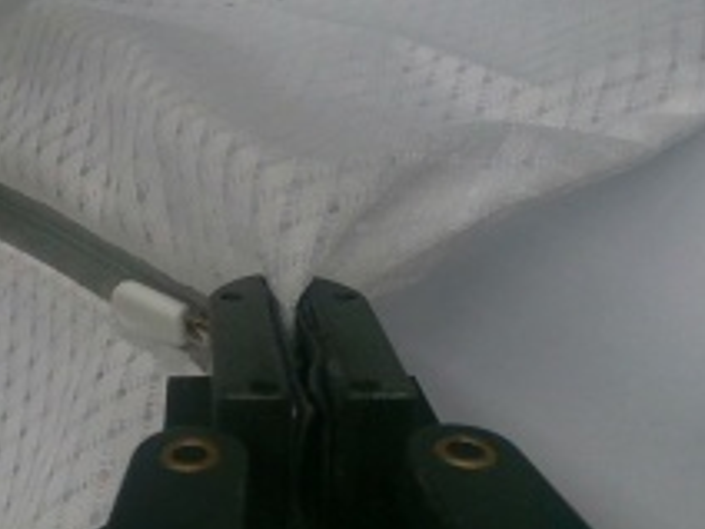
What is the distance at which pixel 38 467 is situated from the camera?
0.134 meters

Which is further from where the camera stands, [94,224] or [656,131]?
[656,131]

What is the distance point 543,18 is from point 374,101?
2.14 inches

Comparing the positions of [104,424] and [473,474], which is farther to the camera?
[104,424]

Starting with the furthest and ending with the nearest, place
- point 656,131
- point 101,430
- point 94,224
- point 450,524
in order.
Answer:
point 656,131 → point 94,224 → point 101,430 → point 450,524

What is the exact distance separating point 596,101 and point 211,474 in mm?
144

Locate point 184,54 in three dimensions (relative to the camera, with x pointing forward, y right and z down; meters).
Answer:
(0.179, -0.043, -0.053)

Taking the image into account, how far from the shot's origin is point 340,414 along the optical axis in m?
0.076

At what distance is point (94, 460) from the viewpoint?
0.131 meters

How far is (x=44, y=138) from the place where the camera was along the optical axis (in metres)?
0.167

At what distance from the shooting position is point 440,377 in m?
0.153

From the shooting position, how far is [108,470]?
129 millimetres

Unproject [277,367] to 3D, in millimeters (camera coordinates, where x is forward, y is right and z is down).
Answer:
(82, -9, 12)

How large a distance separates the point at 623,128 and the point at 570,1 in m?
0.047

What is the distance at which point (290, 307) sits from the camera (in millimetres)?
106

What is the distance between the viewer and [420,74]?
186 mm

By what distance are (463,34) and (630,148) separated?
53 millimetres

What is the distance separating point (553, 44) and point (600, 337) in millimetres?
78

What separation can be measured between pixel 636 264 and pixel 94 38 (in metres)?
0.135

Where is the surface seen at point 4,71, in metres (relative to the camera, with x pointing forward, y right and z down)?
(0.177, -0.090, -0.051)

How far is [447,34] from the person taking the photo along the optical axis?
0.654ft

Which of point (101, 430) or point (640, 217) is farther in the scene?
point (640, 217)

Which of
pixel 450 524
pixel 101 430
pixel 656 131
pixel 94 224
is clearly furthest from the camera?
pixel 656 131
